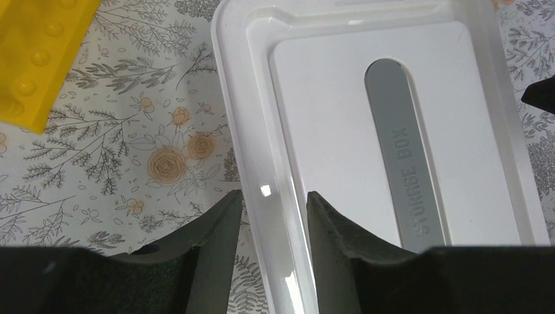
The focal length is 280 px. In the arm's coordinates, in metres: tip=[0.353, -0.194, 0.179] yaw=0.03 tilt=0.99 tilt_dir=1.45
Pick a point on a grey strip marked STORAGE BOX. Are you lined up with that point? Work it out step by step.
Grey strip marked STORAGE BOX: pixel (402, 157)
Where the gripper would land if lowered vertically: (269, 194)
Gap right in the image ≈ 0.089 m
Gap up in the image ≈ 0.023 m
Image right, in the arm's axes = (cos(yaw), sin(yaw)) = (cos(0.03), sin(0.03)) = (1.000, 0.030)
Image up, in the arm's axes = (-sin(yaw), cos(yaw)) = (-0.030, 1.000)
Move = gap right * image right + gap up * image up = 0.089 * (1.000, 0.030) + 0.023 * (-0.030, 1.000) = (0.088, 0.026) m
Goal = tip + move = (0.353, -0.194) + (0.088, 0.026) = (0.441, -0.168) m
Length of the move = sqrt(0.088^2 + 0.026^2) = 0.092 m
Lined up (within 0.02 m)? 0.092 >= 0.02, so no
